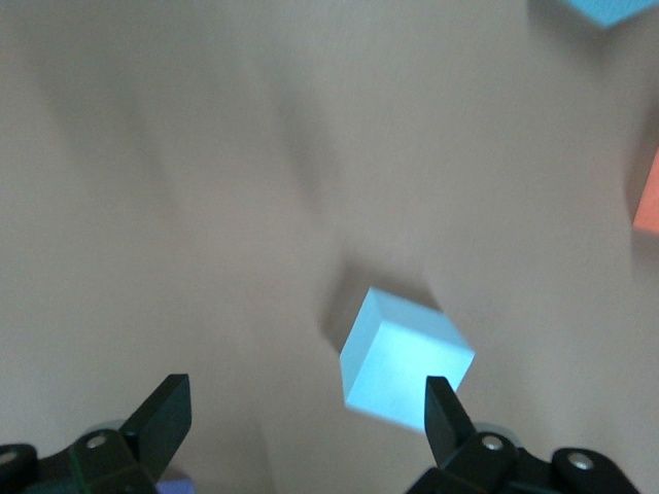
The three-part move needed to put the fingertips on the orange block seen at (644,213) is 0.23 m right, 0.08 m up and 0.12 m forward.
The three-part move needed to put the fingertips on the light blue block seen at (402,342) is 0.05 m right, 0.00 m up and 0.07 m forward.
